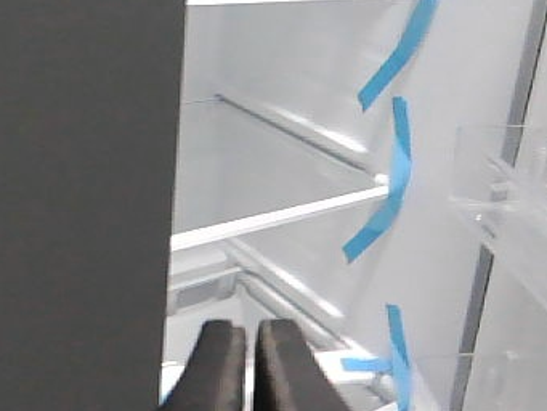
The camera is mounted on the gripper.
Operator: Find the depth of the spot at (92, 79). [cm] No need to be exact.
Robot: 40
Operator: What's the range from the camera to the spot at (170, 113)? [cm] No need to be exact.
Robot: 44
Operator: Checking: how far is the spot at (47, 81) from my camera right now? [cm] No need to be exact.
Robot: 38
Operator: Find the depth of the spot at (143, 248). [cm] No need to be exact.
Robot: 47
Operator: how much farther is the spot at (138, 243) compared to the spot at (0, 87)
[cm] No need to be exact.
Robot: 9
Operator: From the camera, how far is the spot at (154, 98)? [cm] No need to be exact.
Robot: 43
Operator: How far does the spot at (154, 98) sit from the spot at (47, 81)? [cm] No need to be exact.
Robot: 6
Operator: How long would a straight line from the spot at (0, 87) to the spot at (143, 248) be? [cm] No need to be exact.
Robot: 14
